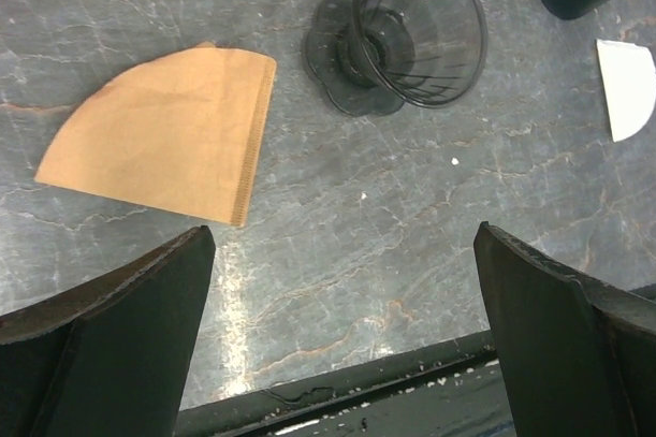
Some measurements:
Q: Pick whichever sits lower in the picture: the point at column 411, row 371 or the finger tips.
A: the point at column 411, row 371
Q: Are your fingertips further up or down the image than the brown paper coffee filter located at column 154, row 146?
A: down
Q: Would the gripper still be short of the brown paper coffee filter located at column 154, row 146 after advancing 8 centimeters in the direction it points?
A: yes
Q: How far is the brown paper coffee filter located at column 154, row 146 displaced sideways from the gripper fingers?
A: left by 11.4 centimeters
